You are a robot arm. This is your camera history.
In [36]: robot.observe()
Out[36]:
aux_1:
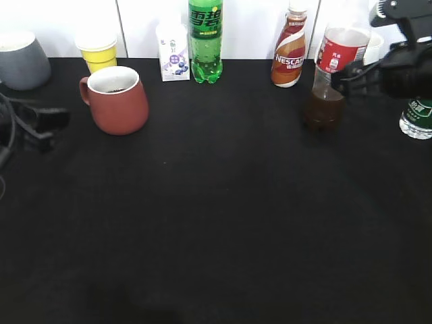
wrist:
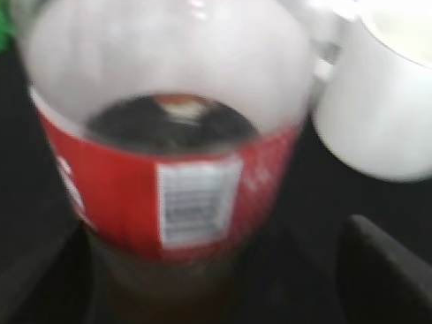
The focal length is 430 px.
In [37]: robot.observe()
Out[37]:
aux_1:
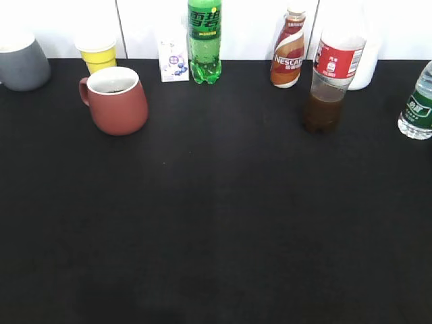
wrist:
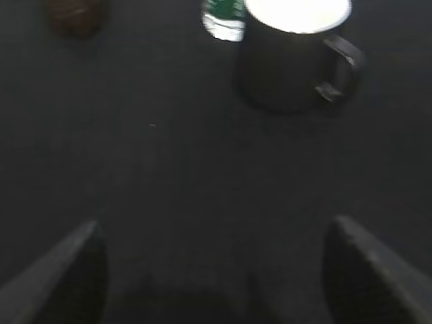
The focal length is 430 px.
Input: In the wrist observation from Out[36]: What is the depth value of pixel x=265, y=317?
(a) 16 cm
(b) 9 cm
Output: (a)
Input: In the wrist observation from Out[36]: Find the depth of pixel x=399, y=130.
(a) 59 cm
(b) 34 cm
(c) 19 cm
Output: (c)
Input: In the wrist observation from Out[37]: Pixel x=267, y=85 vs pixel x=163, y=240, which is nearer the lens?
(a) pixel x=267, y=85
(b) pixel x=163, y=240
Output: (b)
